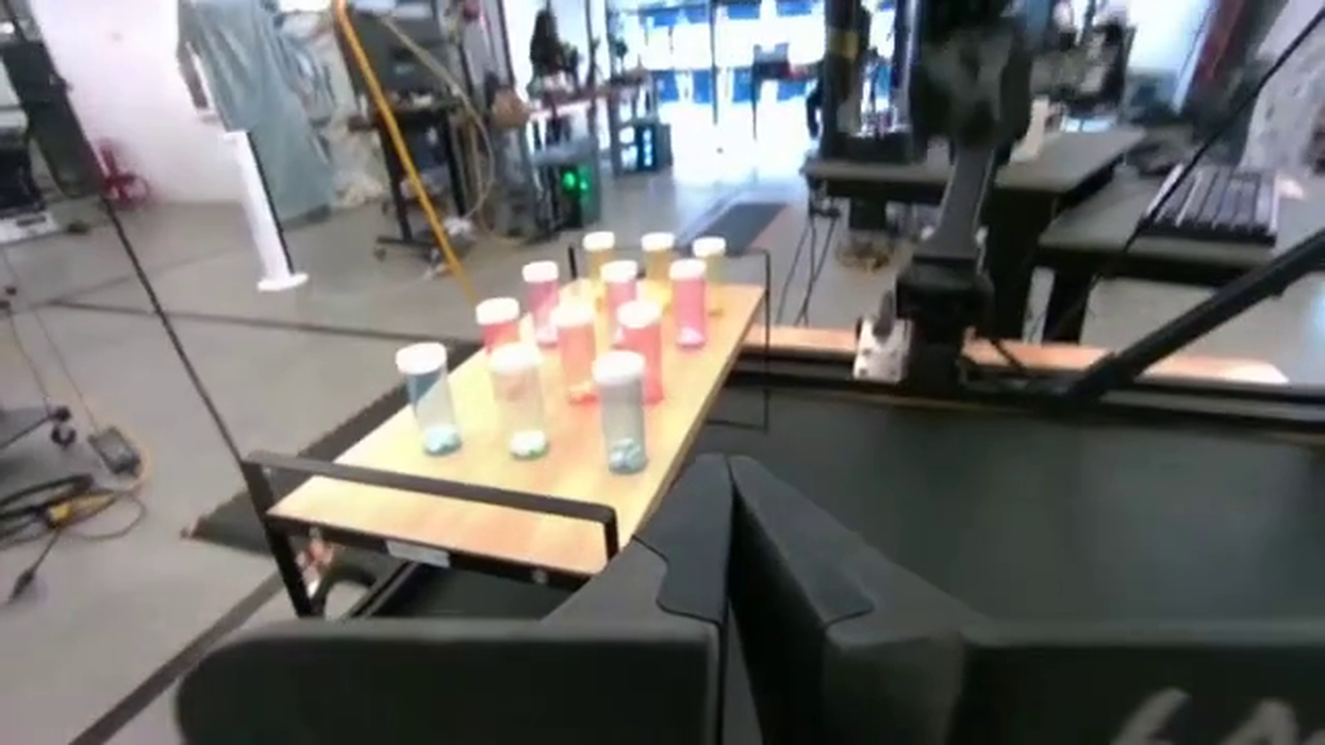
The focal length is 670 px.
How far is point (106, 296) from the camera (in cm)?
420.6
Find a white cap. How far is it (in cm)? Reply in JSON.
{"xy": [421, 359], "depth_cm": 37.5}
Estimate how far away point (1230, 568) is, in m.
0.473
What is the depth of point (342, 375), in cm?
294.4
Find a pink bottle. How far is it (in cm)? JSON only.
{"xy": [688, 270], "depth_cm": 50.0}
